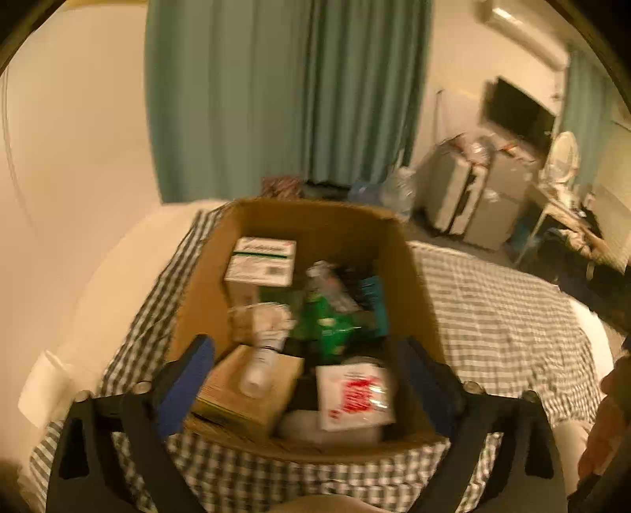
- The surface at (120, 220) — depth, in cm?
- 40.0 centimeters
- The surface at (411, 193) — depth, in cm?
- 144.8 centimeters
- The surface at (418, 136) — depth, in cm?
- 158.6 centimeters
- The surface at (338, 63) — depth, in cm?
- 138.8 centimeters
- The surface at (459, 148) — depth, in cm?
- 133.4 centimeters
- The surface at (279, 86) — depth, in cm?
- 114.9 centimeters
